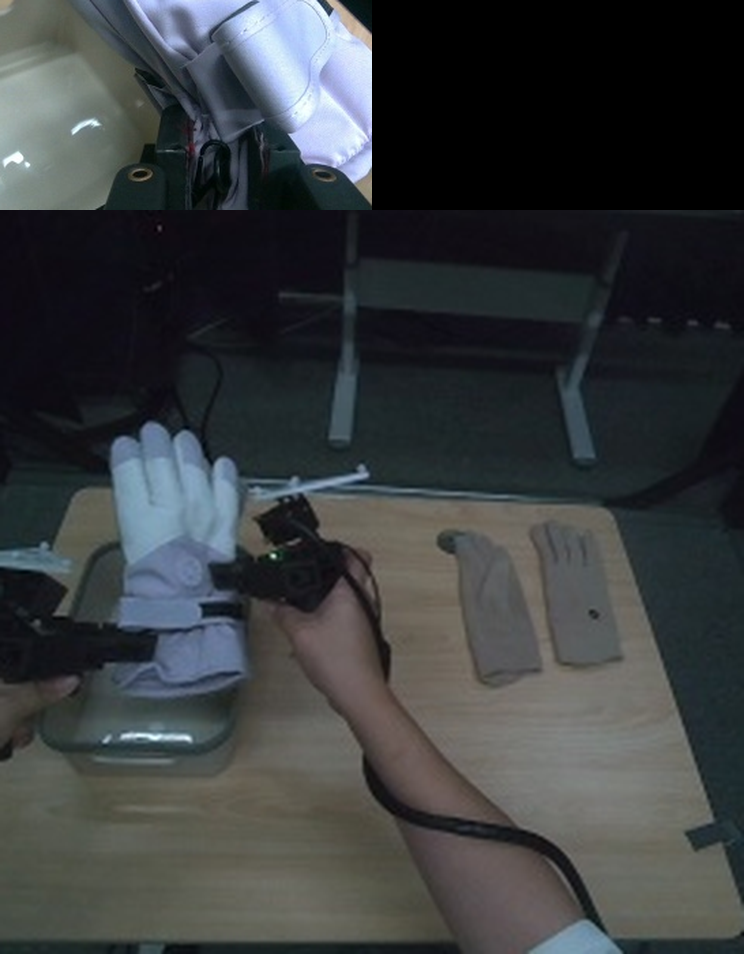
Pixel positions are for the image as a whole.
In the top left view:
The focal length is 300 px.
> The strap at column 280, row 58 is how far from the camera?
8.2 centimeters
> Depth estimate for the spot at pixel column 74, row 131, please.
28.2 centimeters
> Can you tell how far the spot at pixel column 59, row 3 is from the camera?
29.0 centimeters
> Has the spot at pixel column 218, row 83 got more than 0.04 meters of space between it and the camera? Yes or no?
Yes
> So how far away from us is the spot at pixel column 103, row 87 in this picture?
31.8 centimeters
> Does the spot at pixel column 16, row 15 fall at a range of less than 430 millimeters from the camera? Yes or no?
Yes
